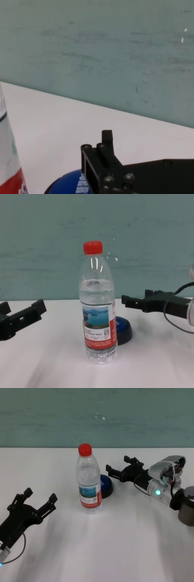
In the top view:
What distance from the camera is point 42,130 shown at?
411mm

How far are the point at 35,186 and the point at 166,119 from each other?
0.728 feet

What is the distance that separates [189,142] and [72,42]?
0.945 feet

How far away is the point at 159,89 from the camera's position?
0.38 meters

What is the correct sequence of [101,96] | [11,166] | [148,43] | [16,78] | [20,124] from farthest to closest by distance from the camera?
[16,78]
[101,96]
[20,124]
[148,43]
[11,166]

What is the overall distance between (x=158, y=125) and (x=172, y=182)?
0.28m

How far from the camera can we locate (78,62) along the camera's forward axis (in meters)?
0.49

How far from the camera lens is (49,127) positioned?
1.368ft

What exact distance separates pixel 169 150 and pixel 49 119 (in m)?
0.23

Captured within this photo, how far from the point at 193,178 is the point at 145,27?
0.29m

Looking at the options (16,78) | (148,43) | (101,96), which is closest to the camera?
(148,43)

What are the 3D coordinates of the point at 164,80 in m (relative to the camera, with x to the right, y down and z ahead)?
(0.102, -0.025, 0.369)

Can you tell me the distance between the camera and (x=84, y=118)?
0.44m

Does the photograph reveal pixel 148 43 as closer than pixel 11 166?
No

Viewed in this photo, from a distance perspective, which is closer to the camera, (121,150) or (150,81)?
(121,150)

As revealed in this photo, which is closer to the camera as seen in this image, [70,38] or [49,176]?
[49,176]

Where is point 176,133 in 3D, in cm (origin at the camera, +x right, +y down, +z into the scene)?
(11.5, 5.2, 35.3)

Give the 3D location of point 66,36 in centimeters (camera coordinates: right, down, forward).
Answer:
(-6.1, -12.1, 49.0)

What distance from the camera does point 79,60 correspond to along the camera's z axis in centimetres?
48.8

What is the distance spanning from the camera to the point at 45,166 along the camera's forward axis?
1.028 feet

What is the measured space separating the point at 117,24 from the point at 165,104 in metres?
0.15

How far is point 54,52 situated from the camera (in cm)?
53.5

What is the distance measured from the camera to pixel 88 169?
5.50 inches
